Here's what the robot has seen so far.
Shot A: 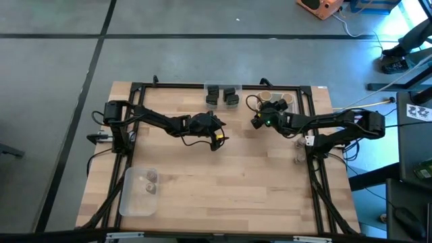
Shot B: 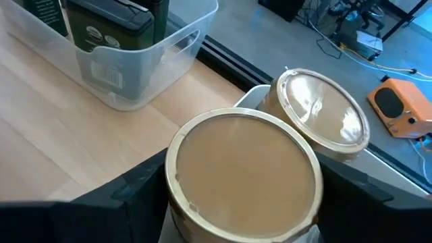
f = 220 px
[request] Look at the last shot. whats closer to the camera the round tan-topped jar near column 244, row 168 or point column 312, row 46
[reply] the round tan-topped jar near column 244, row 168
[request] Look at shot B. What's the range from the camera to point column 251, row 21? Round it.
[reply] 91 inches
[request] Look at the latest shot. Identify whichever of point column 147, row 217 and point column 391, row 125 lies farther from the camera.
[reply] point column 391, row 125
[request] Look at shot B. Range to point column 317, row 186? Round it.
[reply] 3 inches
